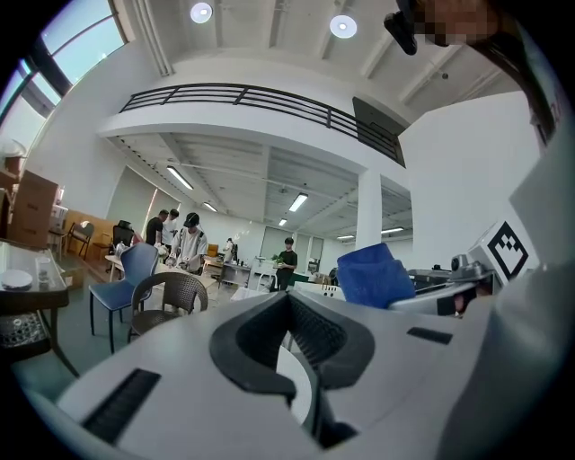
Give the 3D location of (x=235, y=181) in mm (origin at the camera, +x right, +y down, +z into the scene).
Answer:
(-1293, -1193, 3304)

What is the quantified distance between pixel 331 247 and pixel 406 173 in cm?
449.0

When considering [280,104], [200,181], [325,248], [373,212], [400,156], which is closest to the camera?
[373,212]

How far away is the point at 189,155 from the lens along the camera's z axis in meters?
2.364

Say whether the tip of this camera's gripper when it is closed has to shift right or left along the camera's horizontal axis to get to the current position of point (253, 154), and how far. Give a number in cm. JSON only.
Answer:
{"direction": "left", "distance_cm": 57.0}

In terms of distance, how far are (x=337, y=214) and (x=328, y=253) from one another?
2.334 m

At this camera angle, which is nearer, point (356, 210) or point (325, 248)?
point (356, 210)

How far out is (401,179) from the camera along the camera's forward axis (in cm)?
175.2

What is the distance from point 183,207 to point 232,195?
9.731 ft

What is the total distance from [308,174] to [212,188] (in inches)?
122.81

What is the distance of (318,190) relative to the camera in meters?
3.058

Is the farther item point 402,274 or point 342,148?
point 342,148

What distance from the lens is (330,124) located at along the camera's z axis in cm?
182.4

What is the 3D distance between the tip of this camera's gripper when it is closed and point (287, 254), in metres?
2.880

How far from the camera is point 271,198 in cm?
403.0

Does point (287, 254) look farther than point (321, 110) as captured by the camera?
Yes

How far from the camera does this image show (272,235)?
584.4cm

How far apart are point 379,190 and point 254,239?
4.995 meters

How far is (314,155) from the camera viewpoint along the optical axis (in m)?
1.653

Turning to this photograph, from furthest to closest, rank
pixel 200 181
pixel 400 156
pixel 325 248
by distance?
pixel 325 248
pixel 200 181
pixel 400 156

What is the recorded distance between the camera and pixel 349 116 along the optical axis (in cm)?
195.9

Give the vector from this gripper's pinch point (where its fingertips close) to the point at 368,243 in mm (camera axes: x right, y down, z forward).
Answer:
(963, 125, 1327)

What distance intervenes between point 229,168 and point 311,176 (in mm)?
1798

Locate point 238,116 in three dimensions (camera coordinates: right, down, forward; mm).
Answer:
(-601, -1425, 1390)

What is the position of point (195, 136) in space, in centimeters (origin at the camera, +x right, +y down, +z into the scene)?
(-154.3, -157.2, 180.2)

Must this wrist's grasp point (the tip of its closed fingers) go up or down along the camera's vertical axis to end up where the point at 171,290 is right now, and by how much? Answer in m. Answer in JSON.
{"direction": "down", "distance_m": 0.440}

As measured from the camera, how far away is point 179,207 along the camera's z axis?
5.031 metres
